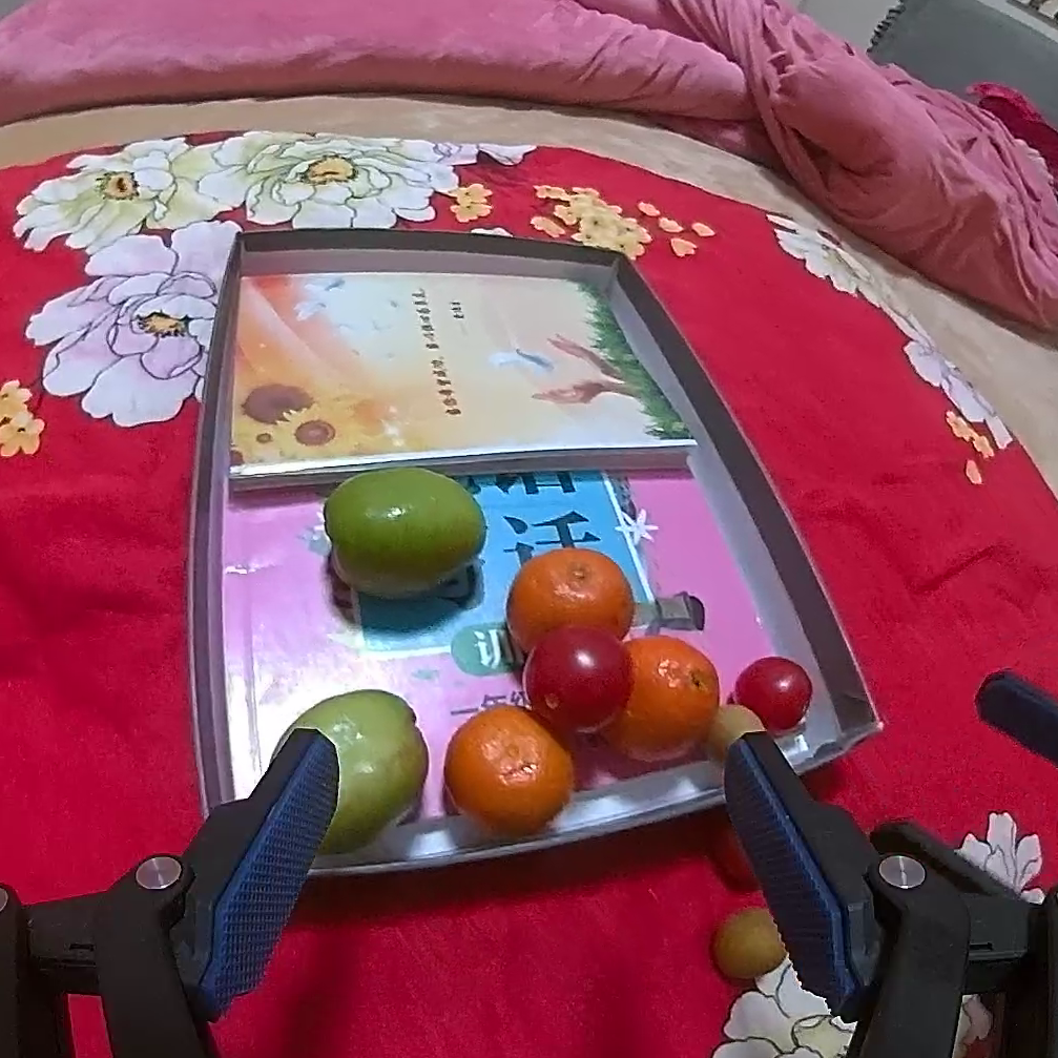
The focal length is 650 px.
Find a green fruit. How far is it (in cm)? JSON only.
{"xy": [407, 526], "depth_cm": 20.4}
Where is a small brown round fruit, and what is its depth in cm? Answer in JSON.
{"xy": [746, 944], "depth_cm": 18.1}
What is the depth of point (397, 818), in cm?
16.4
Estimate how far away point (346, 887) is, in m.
0.170
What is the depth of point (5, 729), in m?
0.164
